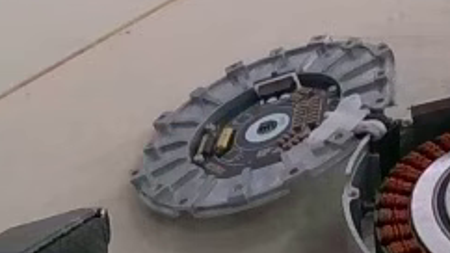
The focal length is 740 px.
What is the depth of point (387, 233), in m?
0.18
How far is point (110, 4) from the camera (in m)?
0.34
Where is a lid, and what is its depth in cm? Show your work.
Location: (285, 114)
Edges: (141, 198), (389, 51)
Size in pixels = √((389 − 141)² + (198 − 51)²) = 288 px
Real size ≈ 9.2 cm
Depth = focal length × real size ÷ size in pixels = 740 × 9.2 ÷ 288 = 23.6 cm
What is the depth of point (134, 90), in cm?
27.8
